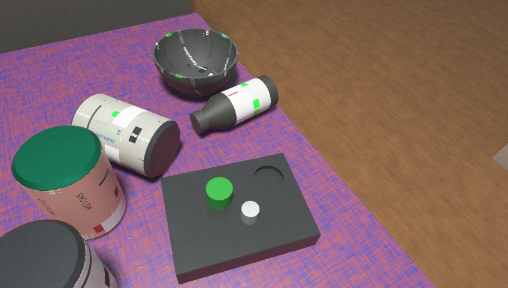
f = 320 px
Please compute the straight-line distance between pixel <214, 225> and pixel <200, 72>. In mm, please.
286 mm
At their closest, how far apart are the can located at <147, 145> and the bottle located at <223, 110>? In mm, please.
27 mm
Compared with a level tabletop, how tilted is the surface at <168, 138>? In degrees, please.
90°
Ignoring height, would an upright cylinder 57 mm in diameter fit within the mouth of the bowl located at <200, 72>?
yes
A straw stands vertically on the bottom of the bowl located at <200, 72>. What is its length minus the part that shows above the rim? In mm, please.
54 mm
